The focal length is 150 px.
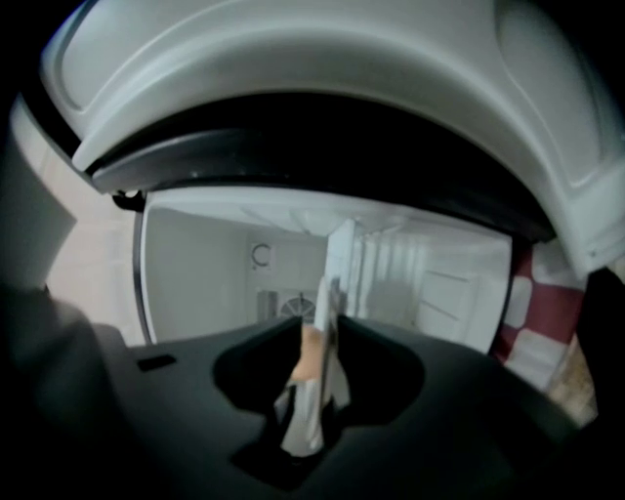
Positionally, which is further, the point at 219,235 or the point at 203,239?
the point at 219,235

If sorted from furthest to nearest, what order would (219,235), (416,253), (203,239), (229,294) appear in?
1. (416,253)
2. (229,294)
3. (219,235)
4. (203,239)

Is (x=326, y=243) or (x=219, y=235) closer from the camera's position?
(x=219, y=235)

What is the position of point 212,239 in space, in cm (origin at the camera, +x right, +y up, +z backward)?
(-14.9, 1.1, -18.7)

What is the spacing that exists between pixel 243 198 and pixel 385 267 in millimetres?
300

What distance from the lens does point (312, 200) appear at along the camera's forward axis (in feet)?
0.33

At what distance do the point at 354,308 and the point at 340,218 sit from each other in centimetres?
24.6

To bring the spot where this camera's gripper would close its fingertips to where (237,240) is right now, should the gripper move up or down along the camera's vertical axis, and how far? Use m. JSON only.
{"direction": "up", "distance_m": 0.065}

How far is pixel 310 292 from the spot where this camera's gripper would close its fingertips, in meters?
0.20

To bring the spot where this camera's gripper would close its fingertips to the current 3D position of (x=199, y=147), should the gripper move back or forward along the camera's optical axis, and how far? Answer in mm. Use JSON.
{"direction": "back", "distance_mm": 68}

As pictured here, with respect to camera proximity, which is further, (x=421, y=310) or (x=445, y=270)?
(x=421, y=310)

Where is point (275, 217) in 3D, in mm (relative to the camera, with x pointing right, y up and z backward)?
(-38, 29, -136)

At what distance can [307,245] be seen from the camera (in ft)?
0.96

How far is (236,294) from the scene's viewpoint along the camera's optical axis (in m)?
0.27

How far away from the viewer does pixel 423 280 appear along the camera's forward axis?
0.26 metres

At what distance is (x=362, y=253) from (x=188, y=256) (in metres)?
0.30

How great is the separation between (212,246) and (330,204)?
186mm

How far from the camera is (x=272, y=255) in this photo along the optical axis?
0.30 metres

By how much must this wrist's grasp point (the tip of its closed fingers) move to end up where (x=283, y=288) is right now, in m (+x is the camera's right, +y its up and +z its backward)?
(-0.059, -0.034, -0.192)

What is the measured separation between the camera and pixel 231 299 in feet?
0.83

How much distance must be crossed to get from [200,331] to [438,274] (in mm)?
407

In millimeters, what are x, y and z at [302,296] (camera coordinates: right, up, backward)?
(-27, -102, -295)

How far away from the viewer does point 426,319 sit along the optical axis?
22.9cm

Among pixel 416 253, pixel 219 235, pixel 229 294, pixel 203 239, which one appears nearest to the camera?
pixel 203 239

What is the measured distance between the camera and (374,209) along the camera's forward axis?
10.2 cm

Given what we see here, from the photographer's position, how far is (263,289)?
0.980ft

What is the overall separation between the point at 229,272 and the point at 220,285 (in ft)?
0.10
